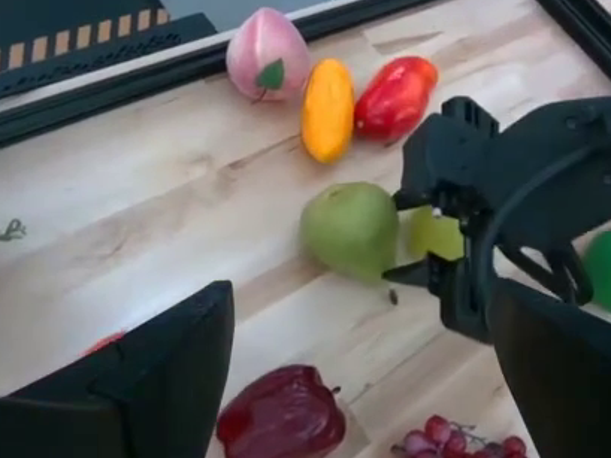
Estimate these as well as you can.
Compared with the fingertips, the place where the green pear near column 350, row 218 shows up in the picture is higher.
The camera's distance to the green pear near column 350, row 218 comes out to 37.4 cm.
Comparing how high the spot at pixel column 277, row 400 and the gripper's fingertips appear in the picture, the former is lower.
